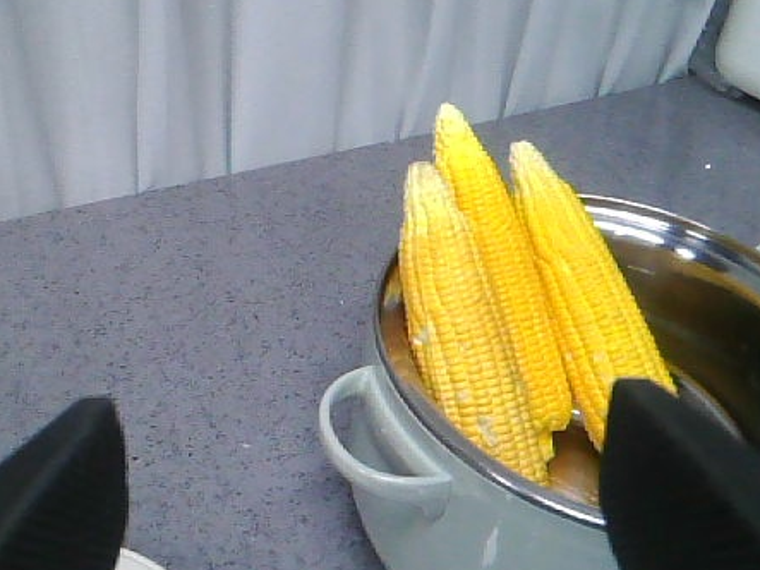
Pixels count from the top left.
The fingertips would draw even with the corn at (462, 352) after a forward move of 24.5cm.
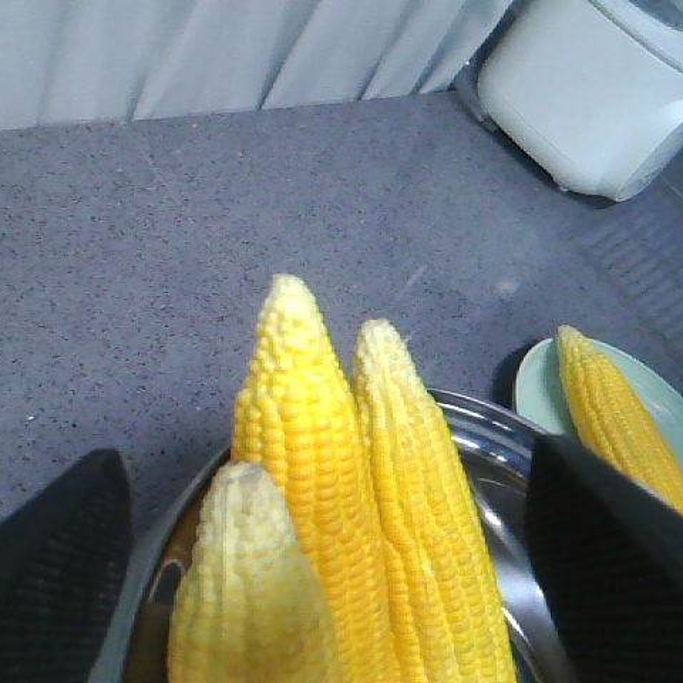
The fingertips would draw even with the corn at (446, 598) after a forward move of 9.1cm.
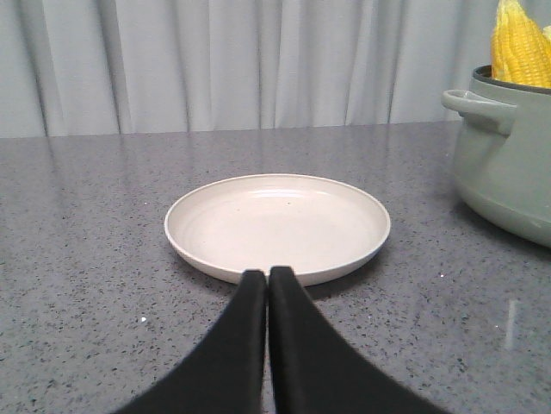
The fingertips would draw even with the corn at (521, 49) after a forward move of 30.4cm.
